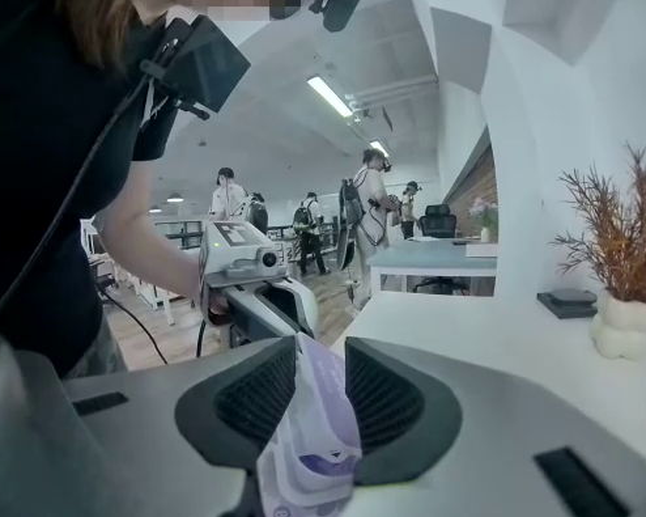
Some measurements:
distance from camera to the spot at pixel x=472, y=183 in feet?
Roughly 5.5 ft from the viewpoint.

I'd like to know the distance between the spot at pixel x=487, y=174 and the spot at pixel x=339, y=313. Use feet.
They're about 6.7 ft apart.

Estimate the true distance between the spot at pixel x=198, y=313 and the spot at pixel x=454, y=367. Use feet.
Estimated: 9.6 ft.

Estimate the camera's range to the spot at pixel x=198, y=313. Use feet.
I'd say 7.7 ft.

